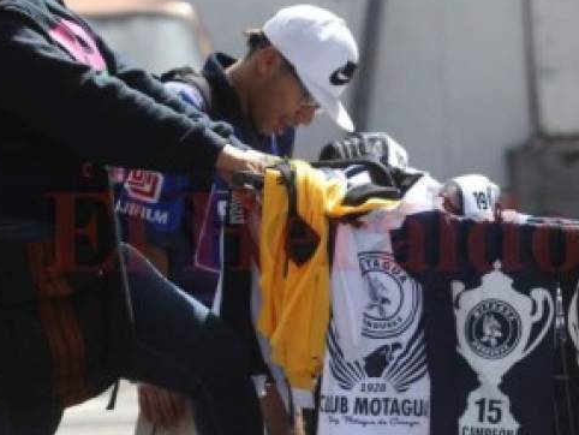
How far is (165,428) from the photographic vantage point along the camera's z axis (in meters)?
10.5

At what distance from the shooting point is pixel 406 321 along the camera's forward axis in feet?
31.3

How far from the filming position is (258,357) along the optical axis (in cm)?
1027

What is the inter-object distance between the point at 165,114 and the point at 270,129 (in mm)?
1365

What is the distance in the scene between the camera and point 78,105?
30.6 ft

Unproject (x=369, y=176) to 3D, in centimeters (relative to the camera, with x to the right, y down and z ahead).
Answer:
(16, -8, 1007)

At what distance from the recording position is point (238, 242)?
10.3 meters

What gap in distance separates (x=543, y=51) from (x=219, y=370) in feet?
58.8

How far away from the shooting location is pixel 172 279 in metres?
10.9

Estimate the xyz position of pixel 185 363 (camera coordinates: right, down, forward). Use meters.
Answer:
(-0.21, 0.29, 9.91)

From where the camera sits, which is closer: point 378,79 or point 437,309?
point 437,309

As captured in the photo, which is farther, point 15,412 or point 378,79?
point 378,79

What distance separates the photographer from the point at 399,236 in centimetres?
951

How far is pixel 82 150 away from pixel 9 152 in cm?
24

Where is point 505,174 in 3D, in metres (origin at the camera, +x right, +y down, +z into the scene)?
(1.21, -0.24, 27.96)

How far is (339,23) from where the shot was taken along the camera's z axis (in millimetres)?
10383

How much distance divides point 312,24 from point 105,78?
92 cm

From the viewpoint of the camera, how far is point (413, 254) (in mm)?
9522

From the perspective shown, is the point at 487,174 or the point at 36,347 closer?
the point at 36,347

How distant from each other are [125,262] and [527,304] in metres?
0.97

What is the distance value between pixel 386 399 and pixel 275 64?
3.77 ft
